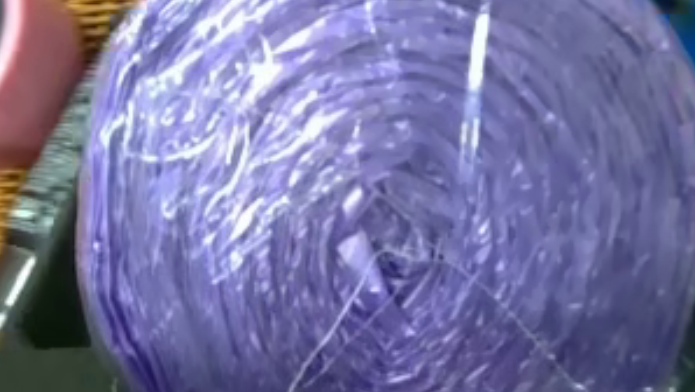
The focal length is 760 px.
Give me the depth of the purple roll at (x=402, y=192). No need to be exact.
7 cm.
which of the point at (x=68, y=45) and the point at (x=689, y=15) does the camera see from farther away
The point at (x=68, y=45).
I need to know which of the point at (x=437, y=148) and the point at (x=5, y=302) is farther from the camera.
The point at (x=5, y=302).
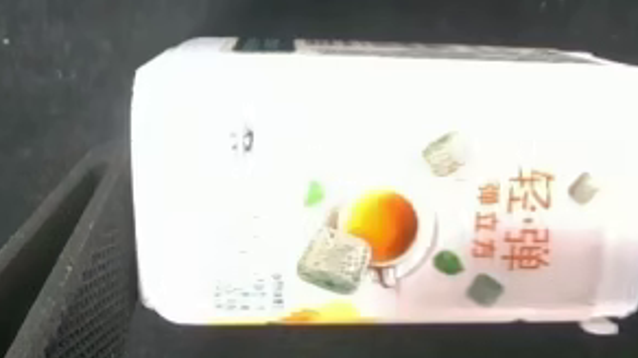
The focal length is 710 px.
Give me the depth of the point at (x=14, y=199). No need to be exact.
14 cm.
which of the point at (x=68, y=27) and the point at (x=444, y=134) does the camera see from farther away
The point at (x=68, y=27).
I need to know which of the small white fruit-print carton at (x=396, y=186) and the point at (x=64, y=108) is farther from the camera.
The point at (x=64, y=108).
